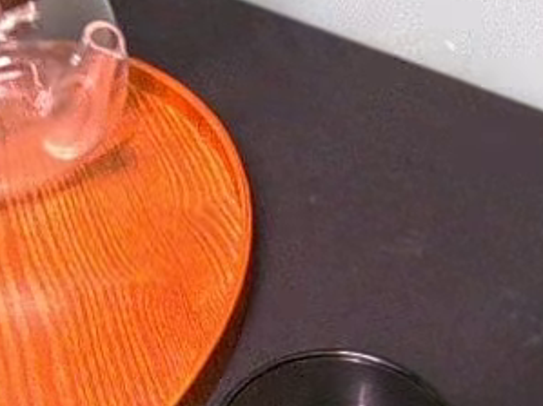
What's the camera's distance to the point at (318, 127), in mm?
377

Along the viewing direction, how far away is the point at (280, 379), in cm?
18.6

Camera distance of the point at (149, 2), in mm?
493

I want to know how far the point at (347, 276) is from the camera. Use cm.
29.4

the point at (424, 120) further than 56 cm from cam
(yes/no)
no

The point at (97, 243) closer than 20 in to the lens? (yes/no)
yes

